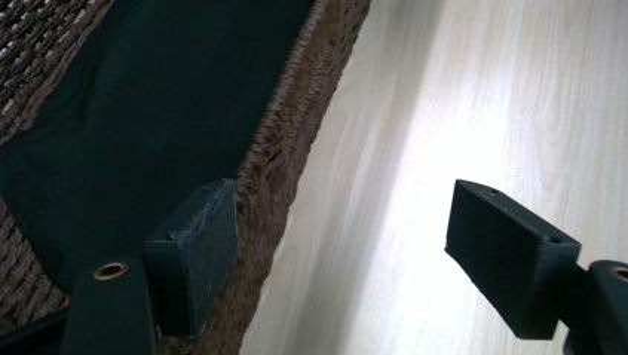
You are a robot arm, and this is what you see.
measured depth of the spot at (607, 40) ... 27cm
distance from the spot at (607, 40) to the spot at (294, 205) ... 30cm
the spot at (294, 205) observed depth ... 24cm
depth of the spot at (134, 63) ... 22cm
camera range to the spot at (514, 225) ... 7cm
the spot at (40, 233) distance to camera ... 20cm
